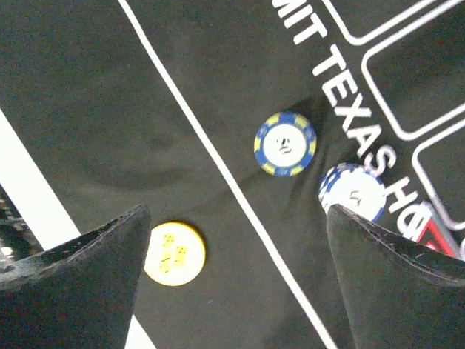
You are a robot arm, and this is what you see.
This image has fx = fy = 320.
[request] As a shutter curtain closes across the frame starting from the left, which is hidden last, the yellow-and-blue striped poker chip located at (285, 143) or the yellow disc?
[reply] The yellow-and-blue striped poker chip
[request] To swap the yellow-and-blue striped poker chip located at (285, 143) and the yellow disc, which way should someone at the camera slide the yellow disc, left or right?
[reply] Right
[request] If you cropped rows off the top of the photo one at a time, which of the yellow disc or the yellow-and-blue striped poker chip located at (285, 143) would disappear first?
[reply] The yellow-and-blue striped poker chip
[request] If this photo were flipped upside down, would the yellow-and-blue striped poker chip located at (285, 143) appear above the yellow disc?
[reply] No
